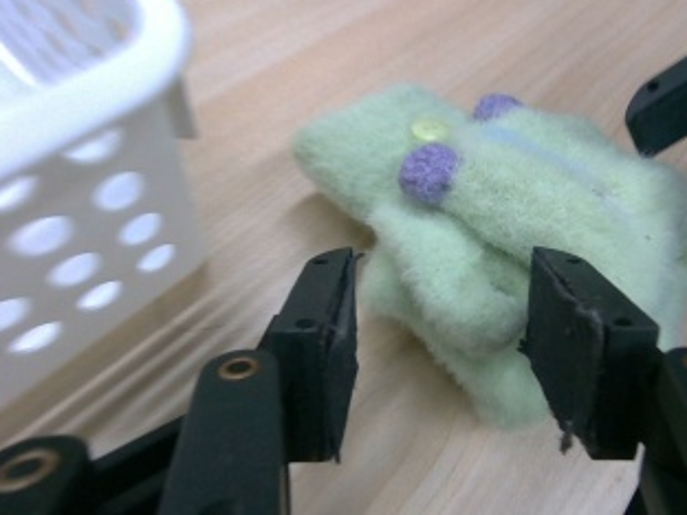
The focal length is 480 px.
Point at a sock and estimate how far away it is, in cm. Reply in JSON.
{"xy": [492, 223], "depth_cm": 11.5}
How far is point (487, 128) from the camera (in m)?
0.132
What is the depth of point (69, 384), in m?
0.121
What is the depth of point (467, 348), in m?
0.115
